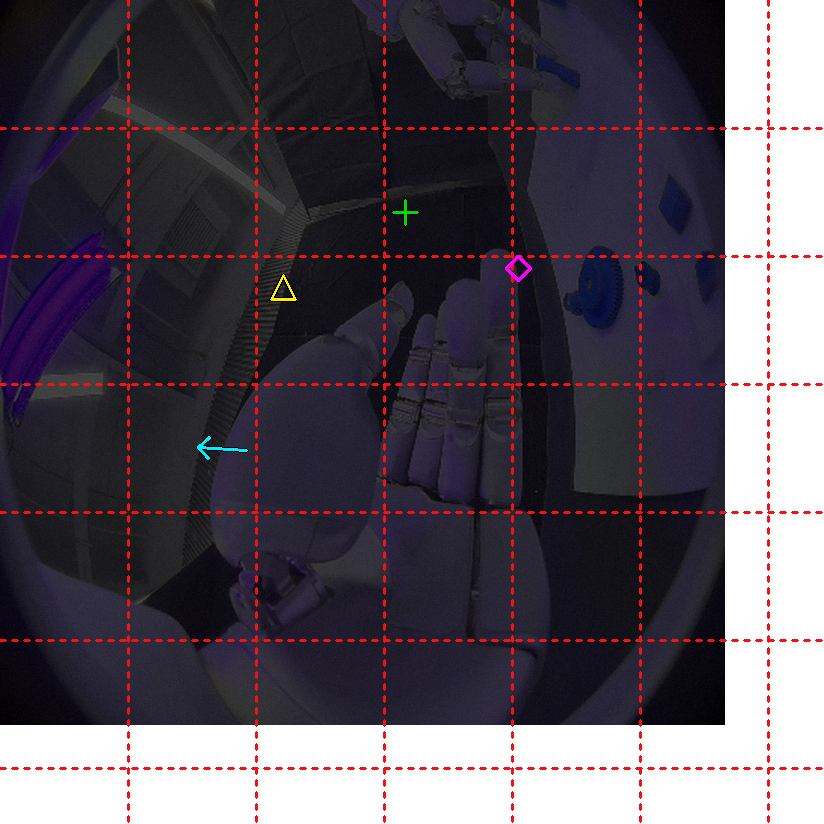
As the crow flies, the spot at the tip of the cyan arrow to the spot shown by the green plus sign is 174.9 centimeters.
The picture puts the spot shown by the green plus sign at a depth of 102.1 centimeters.
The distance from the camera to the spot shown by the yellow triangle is 119.5 centimeters.
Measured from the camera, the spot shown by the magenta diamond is 67.4 centimeters away.
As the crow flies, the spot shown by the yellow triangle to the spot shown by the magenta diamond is 126.8 centimeters.
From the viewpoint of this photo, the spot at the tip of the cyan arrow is 104.4 centimeters away.
